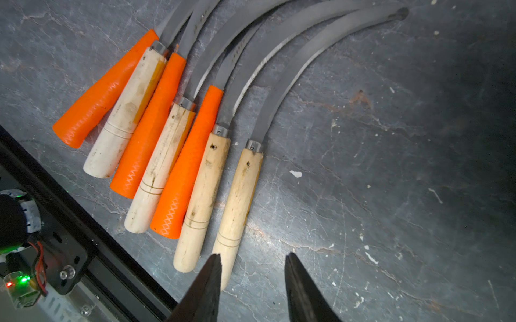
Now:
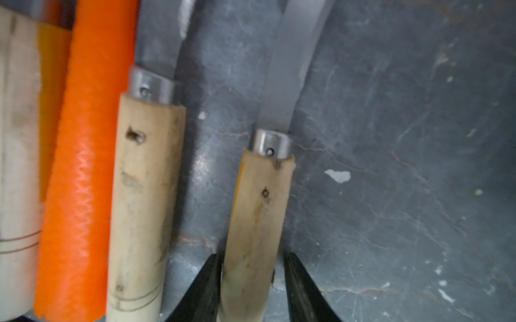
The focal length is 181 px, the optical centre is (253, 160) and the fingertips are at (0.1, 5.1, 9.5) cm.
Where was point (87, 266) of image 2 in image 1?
[179, 205]
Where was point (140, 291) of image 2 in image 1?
[200, 218]
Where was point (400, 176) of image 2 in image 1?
[326, 175]
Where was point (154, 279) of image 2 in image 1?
[207, 215]
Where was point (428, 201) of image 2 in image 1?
[344, 190]
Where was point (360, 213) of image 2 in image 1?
[309, 195]
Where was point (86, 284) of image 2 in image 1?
[176, 214]
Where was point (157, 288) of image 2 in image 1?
[206, 222]
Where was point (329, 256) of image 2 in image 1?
[296, 221]
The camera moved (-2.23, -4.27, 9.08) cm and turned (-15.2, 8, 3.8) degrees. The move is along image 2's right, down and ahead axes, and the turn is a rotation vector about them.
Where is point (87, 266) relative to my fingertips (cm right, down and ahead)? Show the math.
In image 1: (179, 205)
Lens distortion: small
Without the rotation = (179, 205) rotated by (15.2, -8, -3.8) degrees = (152, 163)
Shift in y = 163 − 266 = -103 px
Pixels from centre = 163 − 160 = 3 px
Depth = (focal length × move down − pixels from centre × move ahead) ÷ shift = (181 × (-4.27) − 3 × 9.08) ÷ (-103) = (-772.87 − 27.24) ÷ (-103) = -800.11 ÷ (-103) = 7.8 cm
Right of the camera ≈ -7.1 cm
Down from the camera ≈ 4.2 cm
Offset = (right, down, depth) − fingertips = (-7.1, 4.2, 7.8) − (0.1, 5.1, 9.5) = (-7.2, -0.9, -1.7) cm
Between the fingers? no
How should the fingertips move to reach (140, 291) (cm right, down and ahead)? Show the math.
In image 1: (200, 218)
Lens distortion: small
Without the rotation = (200, 218) rotated by (15.2, -8, -3.8) degrees = (177, 174)
Shift in y = 174 − 291 = -117 px
Pixels from centre = 174 − 160 = 14 px
Depth = (focal length × move down − pixels from centre × move ahead) ÷ shift = (181 × (-4.27) − 14 × 9.08) ÷ (-117) = (-772.87 − 127.12) ÷ (-117) = -899.99 ÷ (-117) = 7.7 cm
Right of the camera ≈ -4.8 cm
Down from the camera ≈ 5.2 cm
Offset = (right, down, depth) − fingertips = (-4.8, 5.2, 7.7) − (0.1, 5.1, 9.5) = (-4.9, 0.1, -1.8) cm
Between the fingers? maybe
